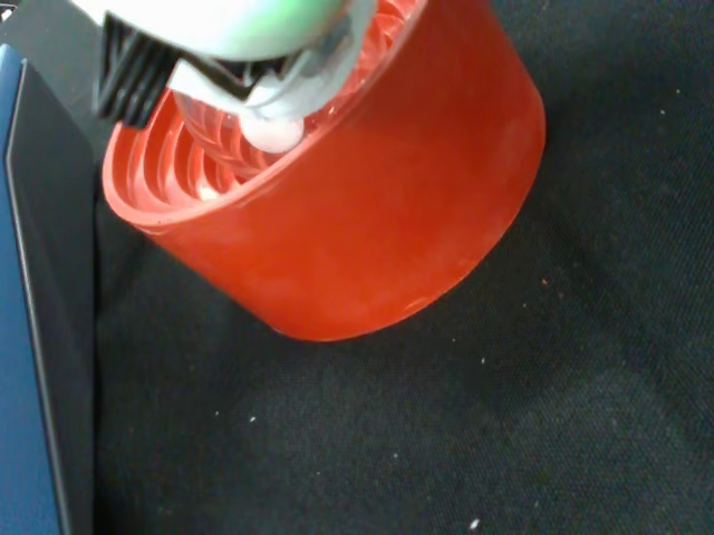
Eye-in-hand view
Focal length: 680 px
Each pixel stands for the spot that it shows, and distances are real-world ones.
**Question:** need distance pixel column 206, row 494 to pixel column 223, row 123
Answer in a sentence.
**Answer:** They're about 8.4 cm apart.

**Question:** What is the depth value of pixel column 290, row 299? Answer in a sentence.
**Answer:** Pixel column 290, row 299 sits about 14.5 cm away.

**Question:** Let me check the distance from pixel column 290, row 299 to pixel column 348, row 168. Tell me briefly.
**Answer:** Somewhere around 3.7 cm.

**Question:** Need depth of pixel column 309, row 223 from the camera. Answer in a sentence.
**Answer:** It's about 12.6 cm away.

**Question:** depth from camera for pixel column 223, row 123
Answer in a sentence.
**Answer:** It's 15.5 cm away.

**Question:** What's the distance to pixel column 206, row 494 from the camera position? Tell me briefly.
**Answer:** Depth: 15.4 cm.

